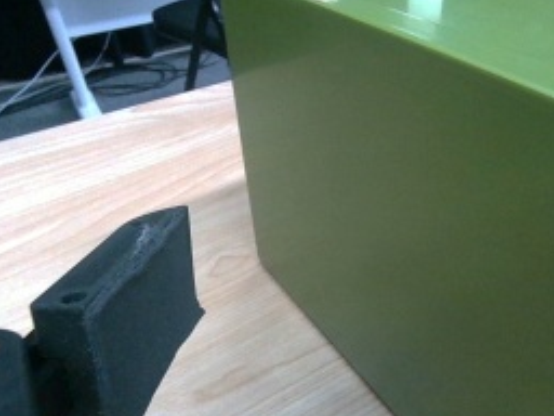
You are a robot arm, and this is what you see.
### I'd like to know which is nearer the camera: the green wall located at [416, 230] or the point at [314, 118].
The green wall located at [416, 230]

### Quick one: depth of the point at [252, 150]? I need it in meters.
Roughly 0.179 m

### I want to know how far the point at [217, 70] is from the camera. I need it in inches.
Roughly 69.0 in

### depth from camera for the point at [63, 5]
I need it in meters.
Roughly 1.505 m

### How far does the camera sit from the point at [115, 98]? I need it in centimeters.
Roughly 175.4 cm

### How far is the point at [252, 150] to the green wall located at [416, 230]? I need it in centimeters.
Roughly 8.8 cm

